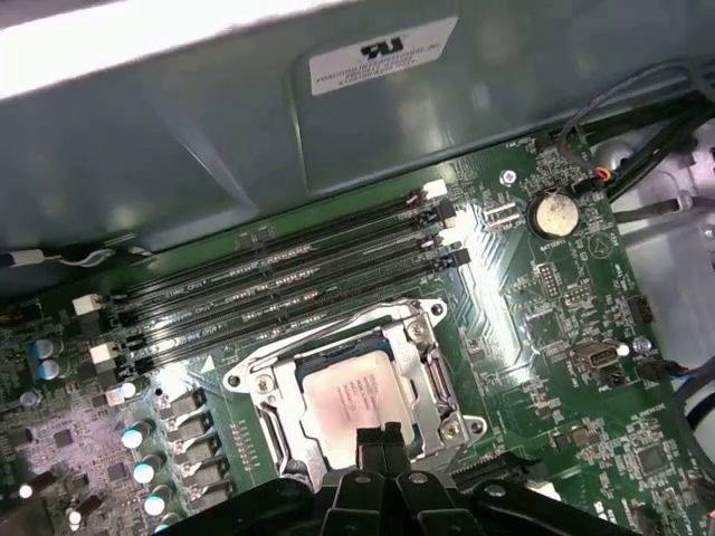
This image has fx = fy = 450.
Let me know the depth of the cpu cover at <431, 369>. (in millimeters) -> ~193 millimeters
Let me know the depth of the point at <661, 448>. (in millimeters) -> ~206 millimeters
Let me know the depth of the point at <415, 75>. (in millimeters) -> ~103 millimeters
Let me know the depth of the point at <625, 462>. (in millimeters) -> ~204 millimeters
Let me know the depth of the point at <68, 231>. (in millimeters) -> ~141 millimeters
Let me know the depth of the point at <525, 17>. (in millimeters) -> ~94 millimeters
